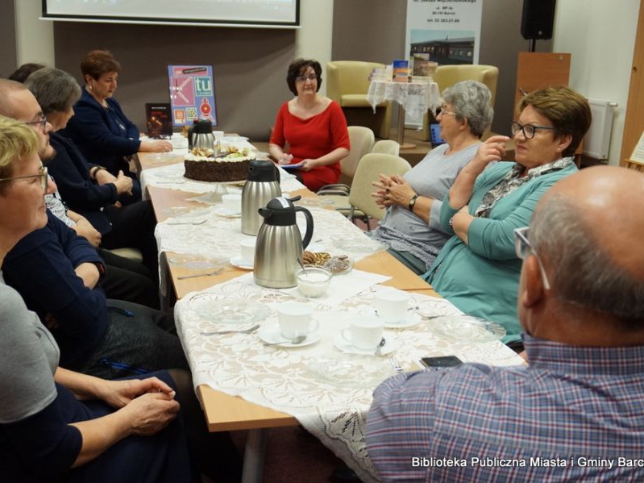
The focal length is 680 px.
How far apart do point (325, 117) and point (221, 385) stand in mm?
3420

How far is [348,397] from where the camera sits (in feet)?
4.42

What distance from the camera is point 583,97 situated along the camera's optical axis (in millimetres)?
2392

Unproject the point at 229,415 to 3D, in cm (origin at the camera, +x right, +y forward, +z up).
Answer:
(-18, 128, -33)

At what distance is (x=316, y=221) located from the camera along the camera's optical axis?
9.00 ft

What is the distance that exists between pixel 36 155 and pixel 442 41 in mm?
6953

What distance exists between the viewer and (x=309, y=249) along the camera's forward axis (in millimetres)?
2349

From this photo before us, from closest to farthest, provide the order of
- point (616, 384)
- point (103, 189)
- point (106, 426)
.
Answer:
point (616, 384) → point (106, 426) → point (103, 189)

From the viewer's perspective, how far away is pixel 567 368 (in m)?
0.90

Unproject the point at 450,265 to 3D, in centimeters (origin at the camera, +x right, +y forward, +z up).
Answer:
(47, 249, -9)

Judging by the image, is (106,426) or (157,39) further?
(157,39)

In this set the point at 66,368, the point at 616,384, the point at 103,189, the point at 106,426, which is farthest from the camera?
the point at 103,189

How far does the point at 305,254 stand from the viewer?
2181mm

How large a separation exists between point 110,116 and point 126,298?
199cm

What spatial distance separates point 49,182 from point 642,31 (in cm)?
573

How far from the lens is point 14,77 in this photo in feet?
11.3

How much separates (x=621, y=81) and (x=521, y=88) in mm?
990

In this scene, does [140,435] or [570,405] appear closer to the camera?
[570,405]

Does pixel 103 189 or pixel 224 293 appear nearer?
pixel 224 293

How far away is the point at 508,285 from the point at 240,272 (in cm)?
89

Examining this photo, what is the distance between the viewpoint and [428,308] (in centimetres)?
183

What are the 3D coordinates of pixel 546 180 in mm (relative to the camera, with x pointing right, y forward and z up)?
(740, 2257, 202)

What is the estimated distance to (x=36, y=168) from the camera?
1.48 m
